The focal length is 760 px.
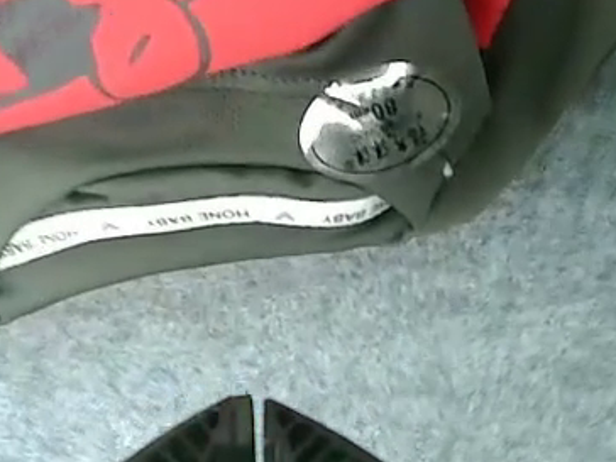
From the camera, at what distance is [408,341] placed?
8.87 inches

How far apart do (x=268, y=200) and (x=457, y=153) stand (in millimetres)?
47

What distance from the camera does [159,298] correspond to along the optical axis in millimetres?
228

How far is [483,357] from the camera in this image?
0.738ft

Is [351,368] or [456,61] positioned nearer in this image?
[456,61]

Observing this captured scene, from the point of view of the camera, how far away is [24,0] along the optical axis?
16.0cm

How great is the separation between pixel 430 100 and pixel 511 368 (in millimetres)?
92

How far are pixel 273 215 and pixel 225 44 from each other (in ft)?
0.151

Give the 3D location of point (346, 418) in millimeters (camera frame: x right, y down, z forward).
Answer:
(12, 58, 231)

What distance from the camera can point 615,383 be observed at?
0.734 ft

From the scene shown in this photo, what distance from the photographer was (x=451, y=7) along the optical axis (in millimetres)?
168

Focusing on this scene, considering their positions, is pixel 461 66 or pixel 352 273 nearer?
pixel 461 66

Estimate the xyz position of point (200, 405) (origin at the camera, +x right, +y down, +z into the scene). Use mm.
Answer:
(-33, 54, 233)

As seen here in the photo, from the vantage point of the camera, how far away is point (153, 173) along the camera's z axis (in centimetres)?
18.3

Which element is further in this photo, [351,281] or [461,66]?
[351,281]

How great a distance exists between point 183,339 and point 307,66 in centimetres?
9.8

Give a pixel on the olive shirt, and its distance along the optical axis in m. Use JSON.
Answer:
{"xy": [183, 168], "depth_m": 0.184}

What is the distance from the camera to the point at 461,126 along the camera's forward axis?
18.0 centimetres
